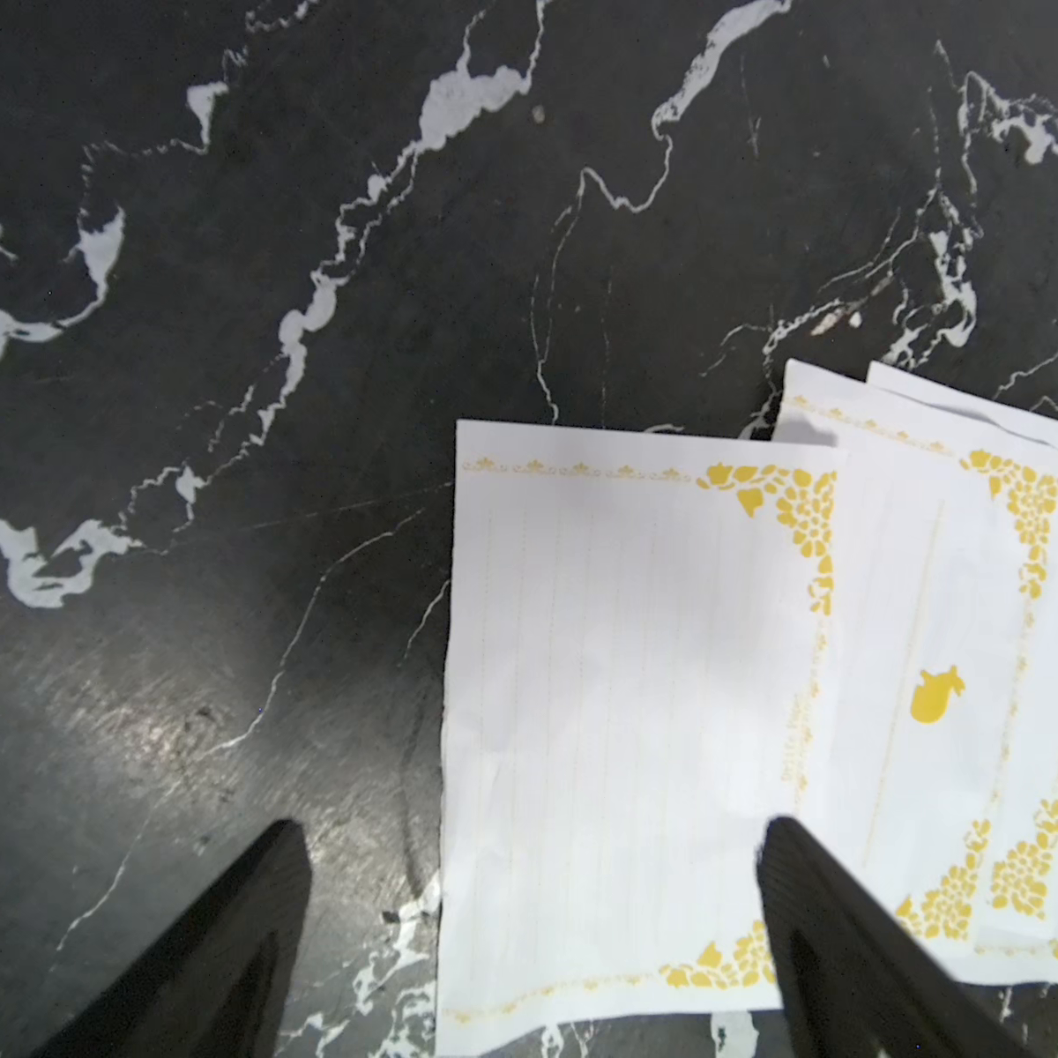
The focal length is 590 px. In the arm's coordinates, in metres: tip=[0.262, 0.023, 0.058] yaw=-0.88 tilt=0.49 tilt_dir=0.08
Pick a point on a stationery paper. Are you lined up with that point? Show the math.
Stationery paper: at (640, 670)
Where the gripper would land: (479, 729)
Offset right in the image ≈ 0.041 m
Offset up in the image ≈ 0.010 m
Image right, in the arm's axes = (cos(yaw), sin(yaw)) = (cos(-0.88), sin(-0.88)) = (0.637, -0.771)
Image up, in the arm's axes = (-sin(yaw), cos(yaw)) = (0.771, 0.637)
Move = offset right × image right + offset up × image up = 0.041 × (0.637, -0.771) + 0.010 × (0.771, 0.637) = (0.034, -0.025) m
Goal = tip + move = (0.262, 0.023) + (0.034, -0.025) = (0.296, -0.002) m
Distance to move = √(0.034² + (-0.025)²) = 0.042 m
Lined up (within 0.02 m)? 0.042 ≥ 0.02, so no
